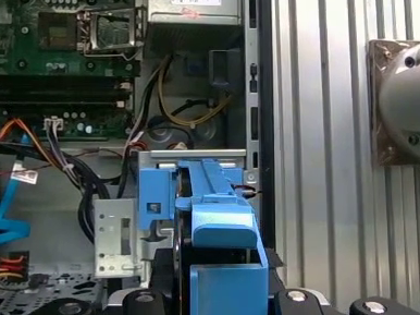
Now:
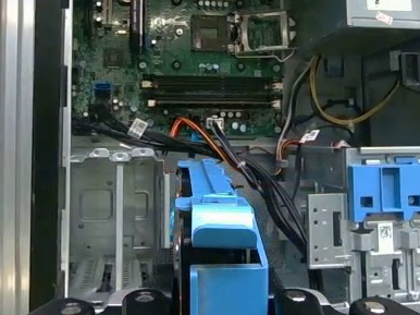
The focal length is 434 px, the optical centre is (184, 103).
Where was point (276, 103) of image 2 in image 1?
[120, 103]
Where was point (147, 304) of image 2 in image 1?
on the gripper
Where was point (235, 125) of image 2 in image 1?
[80, 127]
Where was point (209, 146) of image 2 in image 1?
[36, 148]
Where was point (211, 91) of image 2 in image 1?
[55, 90]
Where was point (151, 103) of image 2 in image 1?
out of view
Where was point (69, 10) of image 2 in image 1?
out of view
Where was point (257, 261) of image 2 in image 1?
on the gripper
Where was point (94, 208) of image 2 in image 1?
out of view
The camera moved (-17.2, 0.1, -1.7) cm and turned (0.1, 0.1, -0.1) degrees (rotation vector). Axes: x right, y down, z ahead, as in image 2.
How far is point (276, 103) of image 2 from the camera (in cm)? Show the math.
Same point in image 1: (120, 103)
Lens distortion: small
With the camera's turn undone = (120, 103) rotated by (-0.1, -0.1, 0.1) degrees = (119, 104)
Shift in x = 119 − 276 = -157 px
Pixels from centre = 119 − 184 = -65 px
Depth = (focal length × move right − pixels from centre × move ahead) ÷ shift = (434 × (-17.2) − (-65) × (-1.7)) ÷ (-157) = (-7464.8 − 110.5) ÷ (-157) = -7575.3 ÷ (-157) = 48.3 cm
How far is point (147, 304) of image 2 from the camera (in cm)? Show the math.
Same point in image 1: it moves with the camera, so can't triangulate
Depth by eye ≈ 10.6 cm
